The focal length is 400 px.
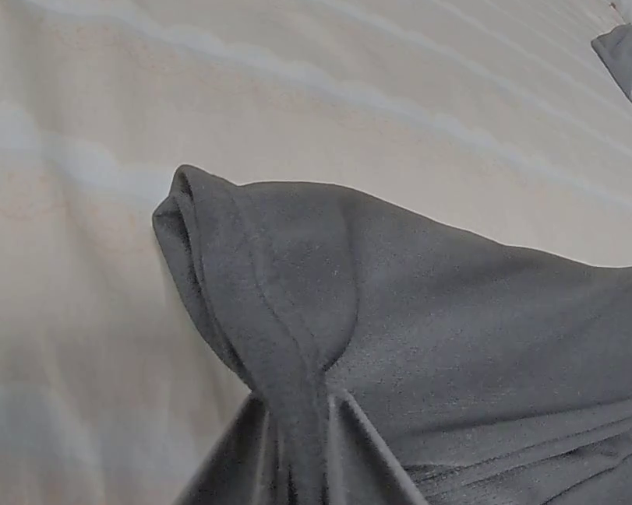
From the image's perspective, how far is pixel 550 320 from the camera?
0.577 feet

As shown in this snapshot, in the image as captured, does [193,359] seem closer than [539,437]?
Yes

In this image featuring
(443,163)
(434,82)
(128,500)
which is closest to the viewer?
(128,500)

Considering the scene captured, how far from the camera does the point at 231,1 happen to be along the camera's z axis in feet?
0.56

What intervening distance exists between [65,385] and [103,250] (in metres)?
0.04

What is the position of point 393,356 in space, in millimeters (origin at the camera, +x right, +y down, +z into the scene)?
(26, 35, 133)

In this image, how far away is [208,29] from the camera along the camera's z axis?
0.515 ft

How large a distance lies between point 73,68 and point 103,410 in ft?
0.37

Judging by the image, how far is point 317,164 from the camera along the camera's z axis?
156 mm

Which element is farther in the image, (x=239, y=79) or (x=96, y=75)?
(x=239, y=79)

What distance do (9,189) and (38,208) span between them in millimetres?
11

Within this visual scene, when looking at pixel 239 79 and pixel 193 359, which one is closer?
pixel 193 359

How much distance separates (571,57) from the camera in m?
0.42

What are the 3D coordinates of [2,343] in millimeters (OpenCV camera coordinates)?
(-76, 25, 83)

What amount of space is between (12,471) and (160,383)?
0.139 ft

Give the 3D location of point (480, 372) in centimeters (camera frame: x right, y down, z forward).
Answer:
(6.2, 4.7, 14.9)

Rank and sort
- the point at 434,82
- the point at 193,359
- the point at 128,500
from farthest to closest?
the point at 434,82 > the point at 193,359 > the point at 128,500

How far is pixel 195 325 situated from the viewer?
0.11 meters

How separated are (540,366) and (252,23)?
0.679 feet

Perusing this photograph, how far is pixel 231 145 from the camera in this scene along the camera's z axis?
0.14m

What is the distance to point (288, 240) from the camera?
12.7cm

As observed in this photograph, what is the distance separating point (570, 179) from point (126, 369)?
0.29 m

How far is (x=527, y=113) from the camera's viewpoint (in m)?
0.27
